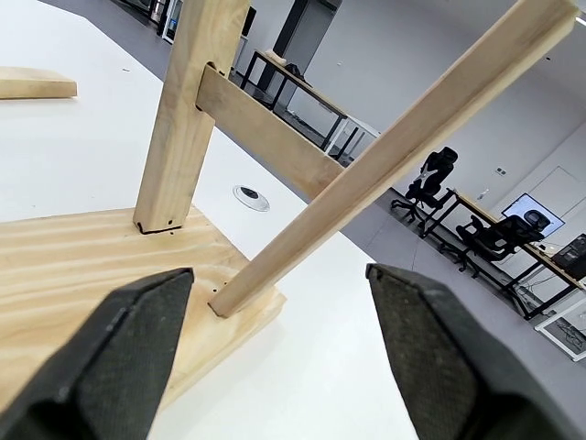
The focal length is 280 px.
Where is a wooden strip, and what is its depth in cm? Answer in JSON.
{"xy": [271, 135], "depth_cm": 15.4}
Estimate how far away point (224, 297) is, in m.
0.17
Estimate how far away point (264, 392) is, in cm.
18.7
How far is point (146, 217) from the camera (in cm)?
19.8
